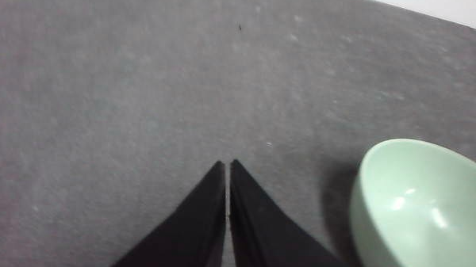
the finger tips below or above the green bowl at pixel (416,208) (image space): above
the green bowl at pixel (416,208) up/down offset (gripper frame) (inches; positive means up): -5
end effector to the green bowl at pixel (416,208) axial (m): 0.13
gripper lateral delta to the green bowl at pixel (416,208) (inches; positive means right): 6
